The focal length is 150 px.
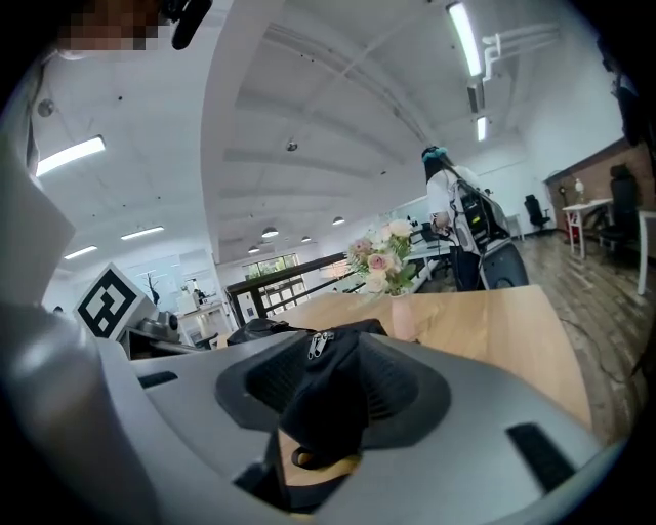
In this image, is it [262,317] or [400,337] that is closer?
[400,337]

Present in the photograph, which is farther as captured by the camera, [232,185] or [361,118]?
[232,185]

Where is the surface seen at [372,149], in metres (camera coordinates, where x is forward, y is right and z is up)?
(3.704, 1.197, 3.056)

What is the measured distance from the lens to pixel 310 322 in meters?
0.68

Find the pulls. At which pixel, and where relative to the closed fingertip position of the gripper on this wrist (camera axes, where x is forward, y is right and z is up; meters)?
(320, 346), offset (0.055, -0.004, -0.046)

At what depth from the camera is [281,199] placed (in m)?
4.86

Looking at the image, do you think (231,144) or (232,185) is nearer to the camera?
(231,144)

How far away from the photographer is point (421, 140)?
3254 millimetres

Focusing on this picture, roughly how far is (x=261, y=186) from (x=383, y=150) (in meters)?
3.67

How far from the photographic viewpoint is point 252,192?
13.459ft

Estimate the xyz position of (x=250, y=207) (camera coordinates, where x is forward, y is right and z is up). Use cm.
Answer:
(461.1, -258.0, 167.7)

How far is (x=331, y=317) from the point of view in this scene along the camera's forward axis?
67.5 cm

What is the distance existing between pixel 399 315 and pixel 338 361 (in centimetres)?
29.4

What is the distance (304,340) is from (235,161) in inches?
159.93

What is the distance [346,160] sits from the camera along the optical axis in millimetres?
4041

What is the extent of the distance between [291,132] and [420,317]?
11.865 feet

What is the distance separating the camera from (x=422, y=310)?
478mm

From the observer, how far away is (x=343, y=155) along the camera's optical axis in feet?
12.39
